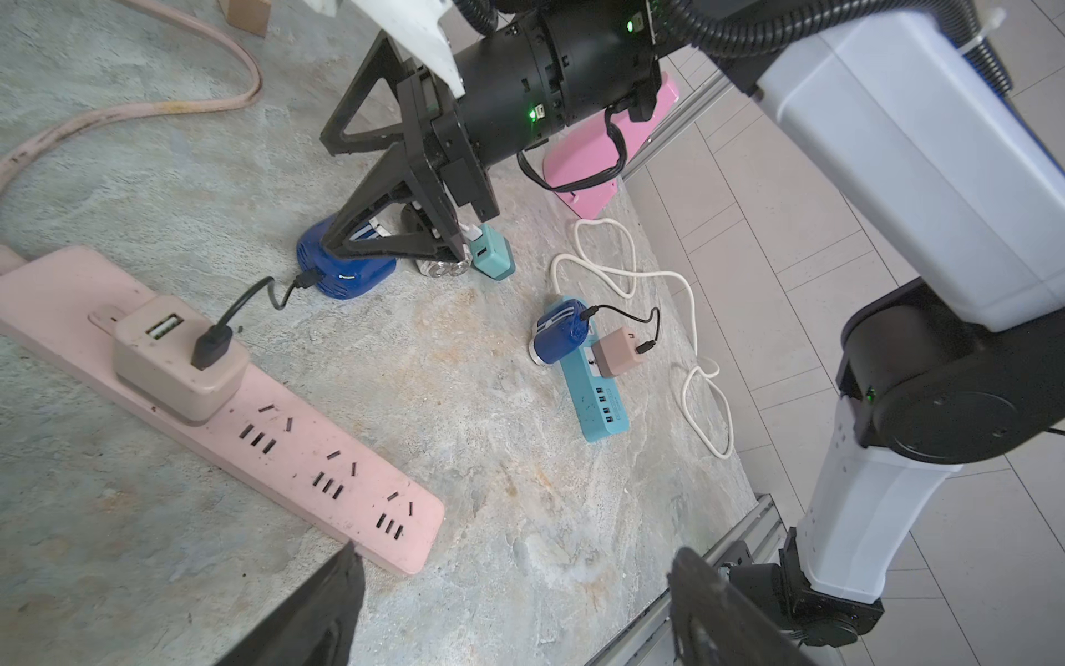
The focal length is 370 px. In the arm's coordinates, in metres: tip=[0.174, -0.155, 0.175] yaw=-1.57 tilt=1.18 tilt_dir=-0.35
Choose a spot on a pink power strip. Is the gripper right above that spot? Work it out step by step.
Pink power strip: pixel (268, 438)
Going straight down, the gripper lands at: (315, 589)
Error right in the image ≈ -0.048 m
Error up in the image ≈ 0.065 m
Image right, in the arm's axes = (cos(yaw), sin(yaw)) = (cos(-1.57), sin(-1.57)) = (0.001, -1.000)
Image up, in the arm's axes = (-sin(yaw), cos(yaw)) = (1.000, 0.001)
Move = error right × image right + error up × image up = -0.048 × (0.001, -1.000) + 0.065 × (1.000, 0.001) = (0.065, 0.048) m
Goal = tip + move = (0.174, -0.155) + (0.065, 0.048) = (0.239, -0.107) m
Length of the move = √(0.065² + 0.048²) = 0.081 m
Lined up (within 0.02 m)? 0.081 ≥ 0.02, so no
